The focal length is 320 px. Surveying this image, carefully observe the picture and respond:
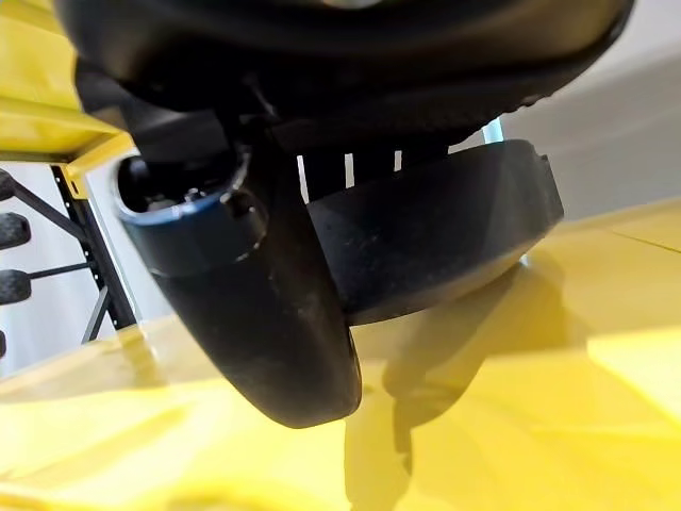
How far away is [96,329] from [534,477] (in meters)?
0.80

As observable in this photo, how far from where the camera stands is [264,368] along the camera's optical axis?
6.7 cm

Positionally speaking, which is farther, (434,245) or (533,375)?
(533,375)

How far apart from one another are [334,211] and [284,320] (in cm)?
4.0

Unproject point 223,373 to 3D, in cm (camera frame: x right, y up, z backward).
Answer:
(-2.5, -2.3, -6.8)

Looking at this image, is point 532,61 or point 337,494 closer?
point 532,61

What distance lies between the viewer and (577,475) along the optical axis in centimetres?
8.6

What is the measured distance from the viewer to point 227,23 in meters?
0.04

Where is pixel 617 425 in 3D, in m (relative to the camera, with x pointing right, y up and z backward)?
(0.085, -0.048, -0.097)

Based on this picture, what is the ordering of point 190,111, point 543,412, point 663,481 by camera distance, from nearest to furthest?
1. point 190,111
2. point 663,481
3. point 543,412

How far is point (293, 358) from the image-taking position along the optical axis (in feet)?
0.22

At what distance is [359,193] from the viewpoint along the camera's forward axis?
0.302ft

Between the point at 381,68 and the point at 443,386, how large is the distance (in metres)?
0.12

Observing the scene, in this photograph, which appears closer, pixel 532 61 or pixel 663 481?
pixel 532 61

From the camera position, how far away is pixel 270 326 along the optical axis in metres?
0.06

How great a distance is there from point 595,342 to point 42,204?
811mm

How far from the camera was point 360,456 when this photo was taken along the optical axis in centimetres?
11.2

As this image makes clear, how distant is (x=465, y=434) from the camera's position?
106mm

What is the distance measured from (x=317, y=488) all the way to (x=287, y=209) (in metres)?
0.09

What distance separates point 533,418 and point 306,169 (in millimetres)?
121

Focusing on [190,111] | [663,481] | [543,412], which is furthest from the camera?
[543,412]

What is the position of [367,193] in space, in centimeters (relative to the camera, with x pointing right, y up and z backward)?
(0.8, 2.1, -9.2)

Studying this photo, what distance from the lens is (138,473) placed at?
146mm
